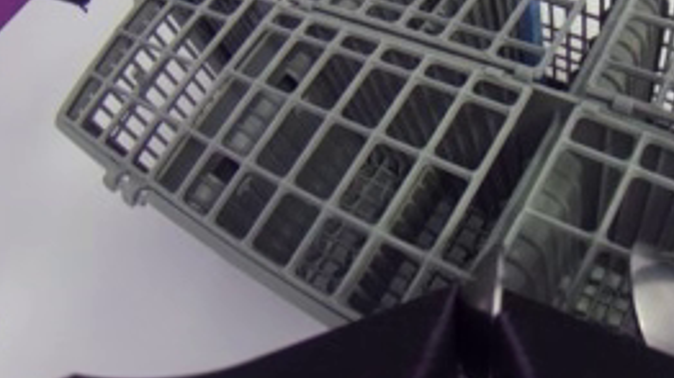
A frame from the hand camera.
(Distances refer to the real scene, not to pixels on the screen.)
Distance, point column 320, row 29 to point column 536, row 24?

~5.9 centimetres.

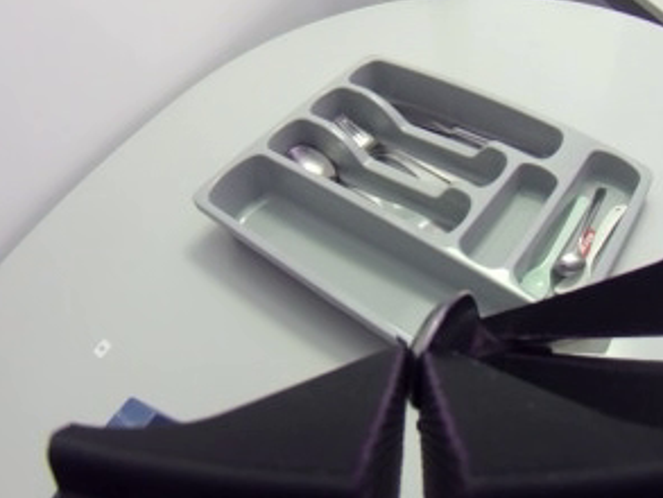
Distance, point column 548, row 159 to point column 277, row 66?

~44.5 centimetres.

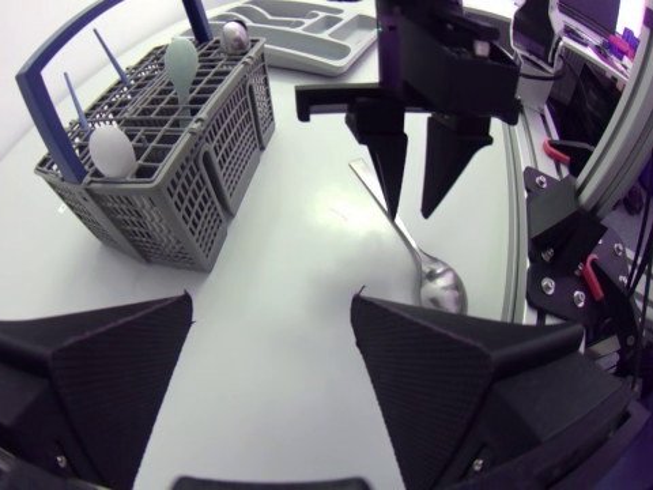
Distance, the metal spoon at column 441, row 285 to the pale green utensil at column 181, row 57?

~26.9 centimetres.

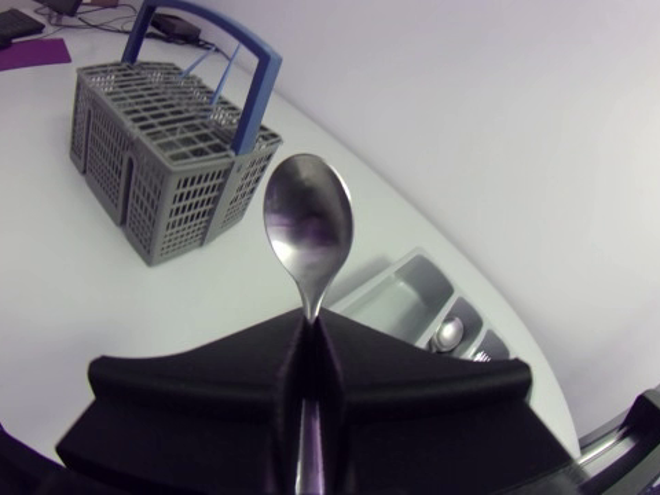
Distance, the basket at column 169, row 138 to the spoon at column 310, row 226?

~18.2 centimetres.

